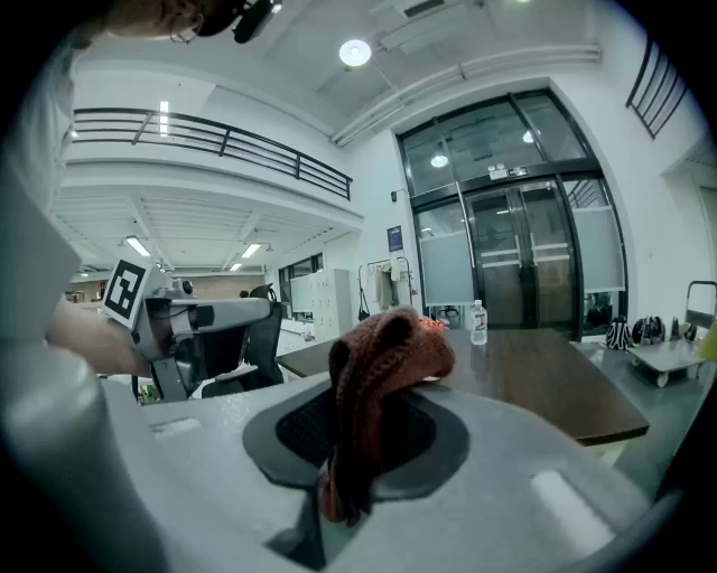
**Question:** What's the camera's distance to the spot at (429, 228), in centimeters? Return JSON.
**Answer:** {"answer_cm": 295.9}

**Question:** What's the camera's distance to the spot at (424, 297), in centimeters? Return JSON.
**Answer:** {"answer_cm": 307.7}

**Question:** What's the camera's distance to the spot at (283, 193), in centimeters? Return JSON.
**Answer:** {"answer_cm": 221.9}

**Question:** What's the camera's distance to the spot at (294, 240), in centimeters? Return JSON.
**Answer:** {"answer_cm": 440.3}

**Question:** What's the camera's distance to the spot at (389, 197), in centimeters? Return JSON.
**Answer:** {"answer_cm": 304.1}

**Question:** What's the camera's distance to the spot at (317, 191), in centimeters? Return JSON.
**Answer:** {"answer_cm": 261.8}

